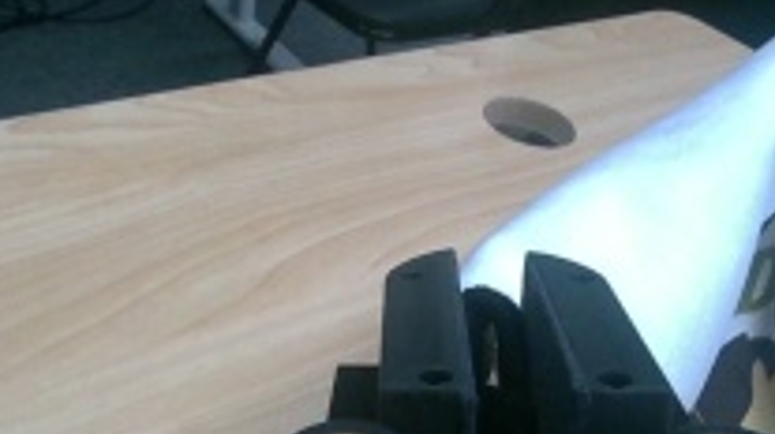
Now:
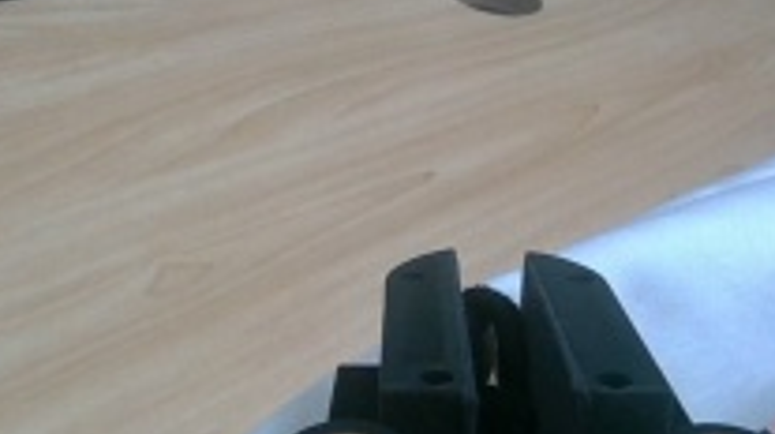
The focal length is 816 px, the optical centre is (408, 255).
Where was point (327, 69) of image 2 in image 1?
[362, 207]
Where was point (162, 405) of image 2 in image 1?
out of view
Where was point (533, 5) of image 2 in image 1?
[567, 135]
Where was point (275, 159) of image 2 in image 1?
[309, 317]
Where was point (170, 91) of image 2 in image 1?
[203, 230]
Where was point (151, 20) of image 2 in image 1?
[185, 143]
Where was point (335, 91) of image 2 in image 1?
[369, 235]
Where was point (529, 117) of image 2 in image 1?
hidden
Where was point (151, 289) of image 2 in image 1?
out of view
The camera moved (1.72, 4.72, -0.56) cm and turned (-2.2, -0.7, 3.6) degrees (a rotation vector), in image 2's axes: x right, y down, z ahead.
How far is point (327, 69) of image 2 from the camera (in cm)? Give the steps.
Match in image 1: (362, 207)
Lens distortion: small
Without the rotation = (362, 207) rotated by (2.2, 0.7, -3.6) degrees = (368, 178)
Disparity in y = 178 - 69 = 109 px
Pixels from centre = 178 - 255 = -77 px
Depth = (focal length · move down - pixels from centre · move ahead) / disparity = (816 · 4.72 - (-77) · (-0.56)) / 109 = (3851.52 - 43.12) / 109 = 3808.4 / 109 = 34.9 cm
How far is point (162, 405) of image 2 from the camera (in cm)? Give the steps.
Match in image 1: out of view, so can't triangulate
Depth ≈ 20.4 cm
